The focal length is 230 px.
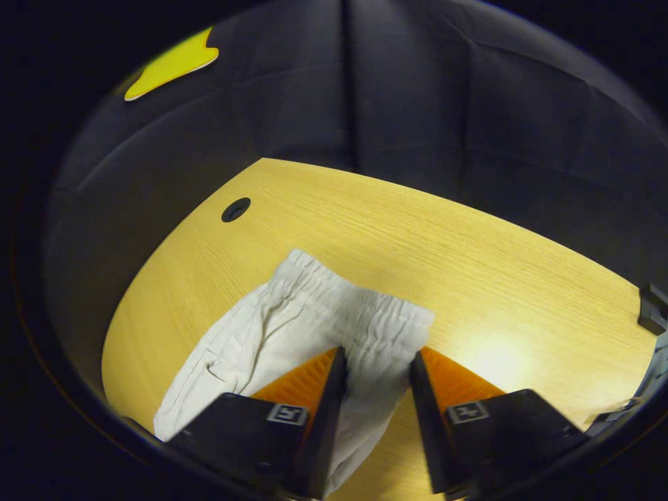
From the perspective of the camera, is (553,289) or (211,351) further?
(211,351)

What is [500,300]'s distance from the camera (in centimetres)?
13.9

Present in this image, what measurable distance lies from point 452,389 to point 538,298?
0.14 m

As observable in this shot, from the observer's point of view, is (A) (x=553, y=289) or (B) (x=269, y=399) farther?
(A) (x=553, y=289)

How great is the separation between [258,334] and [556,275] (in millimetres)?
279

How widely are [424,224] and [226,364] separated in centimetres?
24.9

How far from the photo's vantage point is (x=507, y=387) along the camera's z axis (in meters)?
0.09

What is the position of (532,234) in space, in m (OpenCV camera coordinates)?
(0.208, -0.021, 0.167)

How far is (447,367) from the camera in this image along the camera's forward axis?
3.62 inches

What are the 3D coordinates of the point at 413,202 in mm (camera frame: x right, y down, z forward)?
(92, -65, 246)

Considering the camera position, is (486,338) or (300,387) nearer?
(300,387)

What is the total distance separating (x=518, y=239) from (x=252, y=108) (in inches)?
20.46

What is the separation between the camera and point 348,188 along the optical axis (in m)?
0.30

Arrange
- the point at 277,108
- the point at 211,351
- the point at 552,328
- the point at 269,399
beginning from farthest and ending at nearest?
the point at 277,108, the point at 211,351, the point at 552,328, the point at 269,399

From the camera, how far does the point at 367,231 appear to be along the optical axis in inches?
9.17

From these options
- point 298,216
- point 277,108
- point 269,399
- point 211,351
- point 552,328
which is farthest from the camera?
point 277,108

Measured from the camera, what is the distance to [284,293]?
19.2 centimetres

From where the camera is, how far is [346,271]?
0.20 meters

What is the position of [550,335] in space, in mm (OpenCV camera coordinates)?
(167, 78, 101)

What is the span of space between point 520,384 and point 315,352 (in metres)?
0.16

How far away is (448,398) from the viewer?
0.210 feet

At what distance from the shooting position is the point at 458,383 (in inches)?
2.92

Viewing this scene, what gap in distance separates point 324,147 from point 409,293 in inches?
20.55
